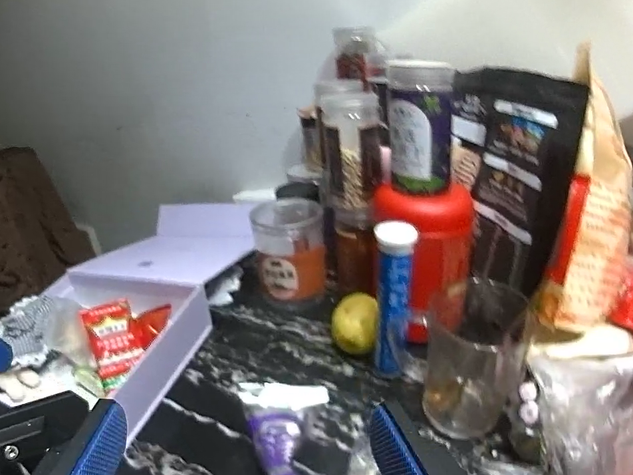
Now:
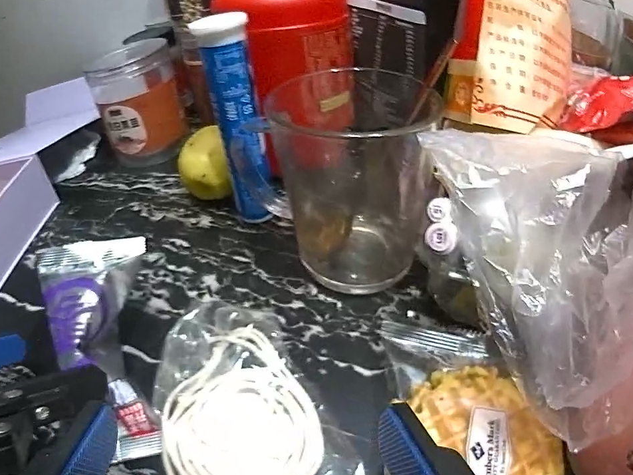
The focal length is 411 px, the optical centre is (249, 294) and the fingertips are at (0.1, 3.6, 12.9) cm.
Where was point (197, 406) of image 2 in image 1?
out of view
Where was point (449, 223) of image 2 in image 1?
[533, 403]
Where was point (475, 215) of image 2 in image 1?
[551, 403]
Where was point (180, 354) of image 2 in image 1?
out of view
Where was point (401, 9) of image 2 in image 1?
[514, 227]
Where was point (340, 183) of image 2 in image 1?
[468, 369]
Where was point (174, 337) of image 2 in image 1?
[353, 466]
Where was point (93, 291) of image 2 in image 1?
[295, 424]
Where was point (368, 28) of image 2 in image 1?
[485, 233]
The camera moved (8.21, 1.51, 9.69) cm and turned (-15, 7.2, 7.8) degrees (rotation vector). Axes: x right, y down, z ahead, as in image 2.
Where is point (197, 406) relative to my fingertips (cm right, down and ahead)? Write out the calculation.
Same point in image 1: out of view, so can't triangulate
Depth ≈ 18.0 cm
Right of the camera ≈ -2.3 cm
Down from the camera ≈ 5.1 cm
From the fingertips = (right, down, depth) − fingertips = (-2.3, 5.1, 18.0) − (0.1, 3.6, 12.9) = (-2.4, 1.5, 5.1) cm
Would the fingertips close on that exact spot? no
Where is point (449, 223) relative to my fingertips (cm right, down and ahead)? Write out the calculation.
Same point in image 1: (533, 403)
Lens distortion: too large to triangulate
Depth ≈ 14.2 cm
Right of the camera ≈ 7.6 cm
Down from the camera ≈ -2.7 cm
From the fingertips = (right, down, depth) − fingertips = (7.6, -2.7, 14.2) − (0.1, 3.6, 12.9) = (7.5, -6.3, 1.3) cm
Would the fingertips close on that exact spot? no
